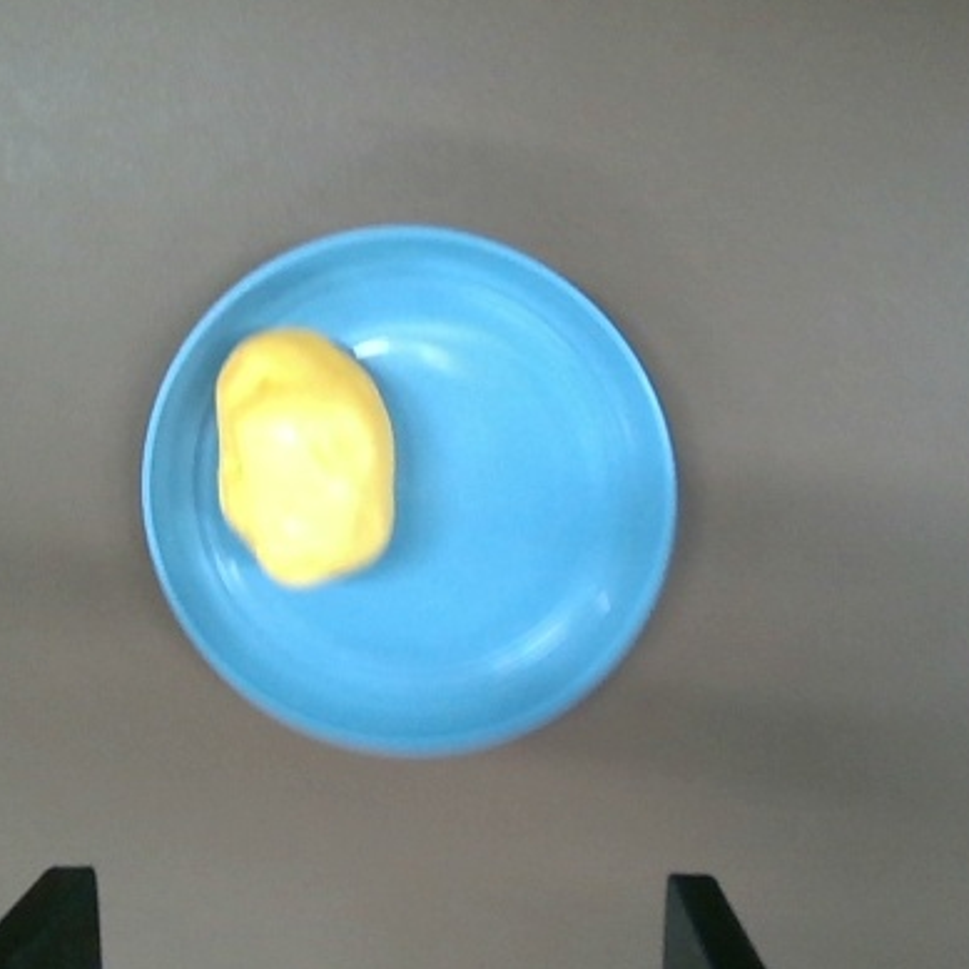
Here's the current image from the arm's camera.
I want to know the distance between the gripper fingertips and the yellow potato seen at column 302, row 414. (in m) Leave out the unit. 0.196
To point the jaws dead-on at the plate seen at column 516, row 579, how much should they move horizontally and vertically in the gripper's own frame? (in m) 0.037 right / 0.021 up
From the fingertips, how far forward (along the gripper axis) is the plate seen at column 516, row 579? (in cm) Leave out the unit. 22.1
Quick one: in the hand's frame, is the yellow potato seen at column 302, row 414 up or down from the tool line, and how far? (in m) 0.084 up
